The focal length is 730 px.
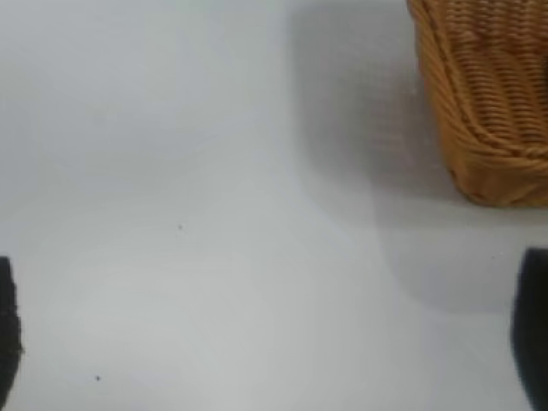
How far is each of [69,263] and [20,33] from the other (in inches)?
7.56

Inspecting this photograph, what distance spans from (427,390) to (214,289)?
126 mm

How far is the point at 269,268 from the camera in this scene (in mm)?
422

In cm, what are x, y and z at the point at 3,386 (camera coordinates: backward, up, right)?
(-12.0, -2.9, -4.4)

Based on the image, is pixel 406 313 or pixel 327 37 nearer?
pixel 406 313

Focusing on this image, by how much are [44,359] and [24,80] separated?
19.8cm

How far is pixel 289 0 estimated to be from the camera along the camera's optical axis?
0.551m

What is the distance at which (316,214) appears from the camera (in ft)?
1.460

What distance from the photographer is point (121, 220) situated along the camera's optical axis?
0.431m

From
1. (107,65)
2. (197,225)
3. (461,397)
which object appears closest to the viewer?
(461,397)

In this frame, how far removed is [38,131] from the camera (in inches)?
18.17

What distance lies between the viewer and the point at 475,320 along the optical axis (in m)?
0.415

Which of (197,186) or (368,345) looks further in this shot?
(197,186)

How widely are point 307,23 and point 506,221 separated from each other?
0.207m

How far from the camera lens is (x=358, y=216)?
447mm

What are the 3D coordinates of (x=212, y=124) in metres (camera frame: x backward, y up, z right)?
(-0.477, 0.053, -0.041)

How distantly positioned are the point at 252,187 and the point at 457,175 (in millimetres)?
124

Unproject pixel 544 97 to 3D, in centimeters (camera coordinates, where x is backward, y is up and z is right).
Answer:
(-49.4, 7.4, 18.5)

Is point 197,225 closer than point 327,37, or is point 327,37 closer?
point 197,225

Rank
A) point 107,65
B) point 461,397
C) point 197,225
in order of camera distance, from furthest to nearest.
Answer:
point 107,65 > point 197,225 > point 461,397

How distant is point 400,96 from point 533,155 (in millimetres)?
153

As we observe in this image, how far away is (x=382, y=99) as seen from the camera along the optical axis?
0.502m

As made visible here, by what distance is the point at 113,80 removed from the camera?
1.609ft
